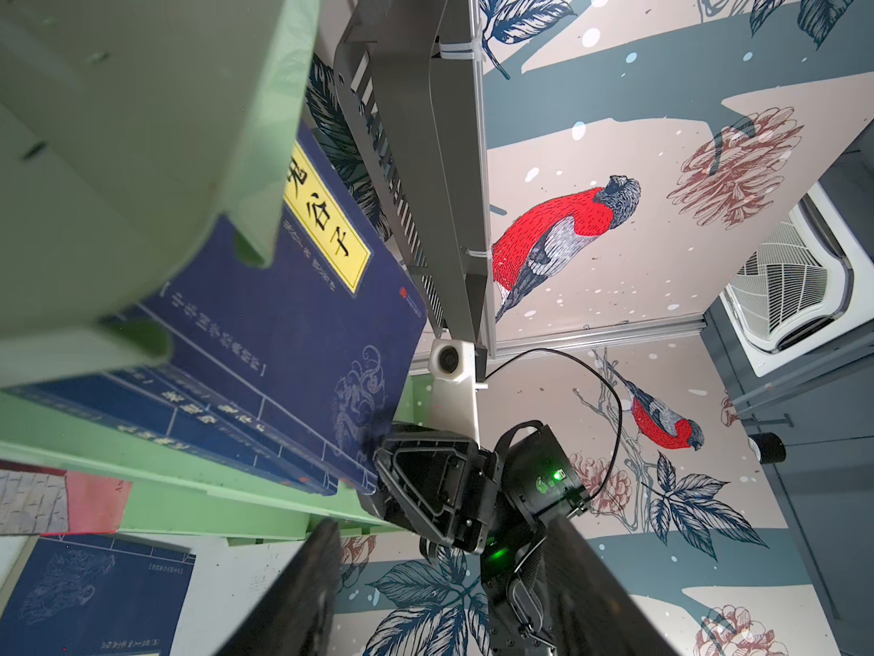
[INFO] alignment offset from the gripper axis to the yellow label: Left 6.2 cm / up 5.3 cm.
[INFO] forward fingertip travel left to the yellow label: 12.3 cm.
[INFO] fingers to the navy book at (x=99, y=591) forward along the tool axis: 13.7 cm.
[INFO] in-plane offset from the tool axis to the navy book at (x=99, y=591): Left 31.8 cm / down 27.7 cm.
